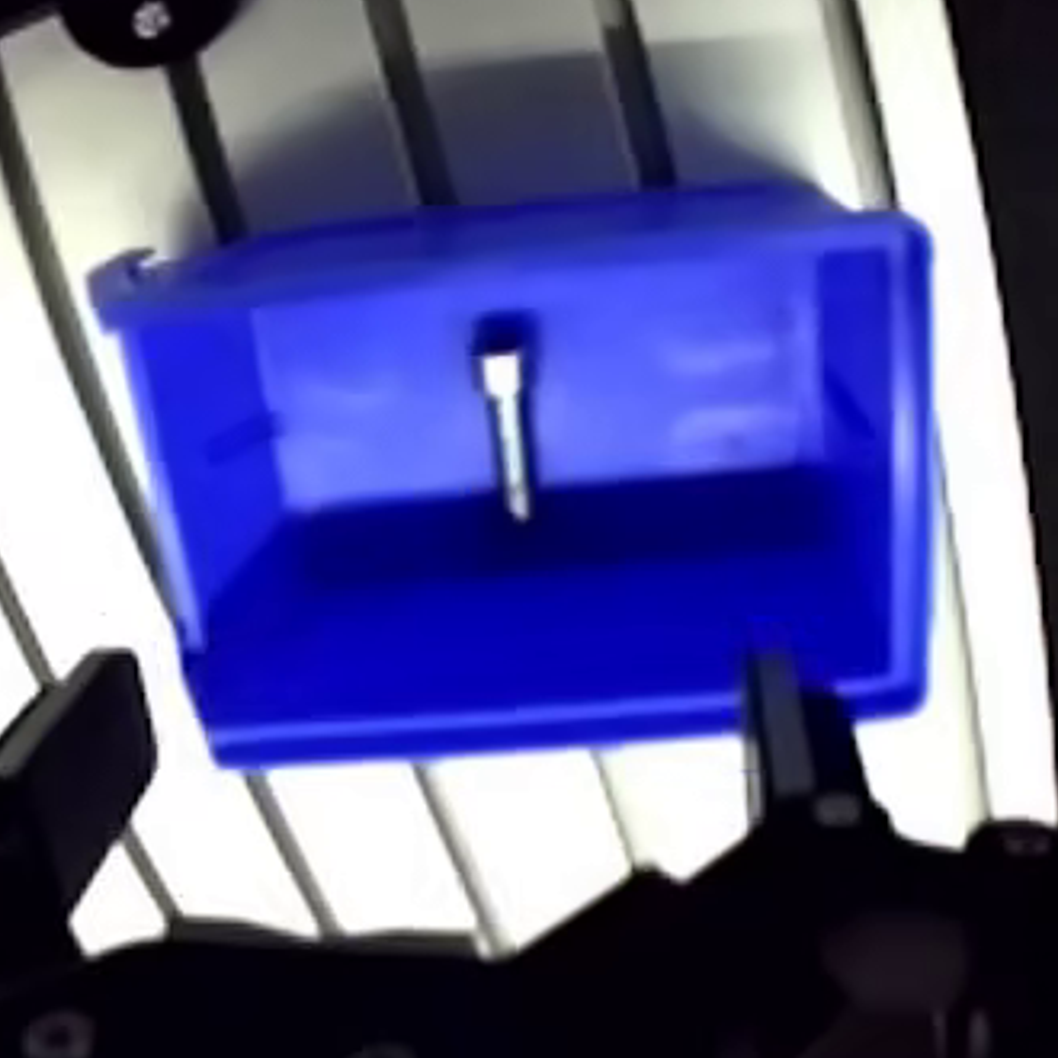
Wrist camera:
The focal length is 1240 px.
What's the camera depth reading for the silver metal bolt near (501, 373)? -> 27.6 centimetres
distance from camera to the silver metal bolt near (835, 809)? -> 12.1 centimetres
